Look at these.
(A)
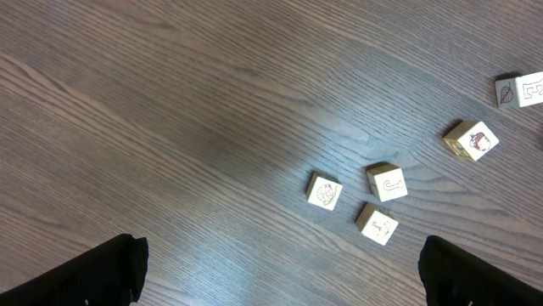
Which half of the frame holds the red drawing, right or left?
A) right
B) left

A

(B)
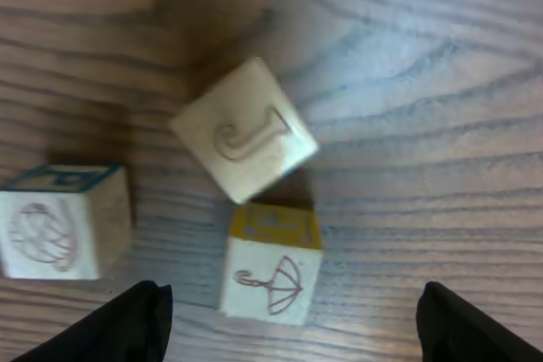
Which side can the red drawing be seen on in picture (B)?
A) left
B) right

A

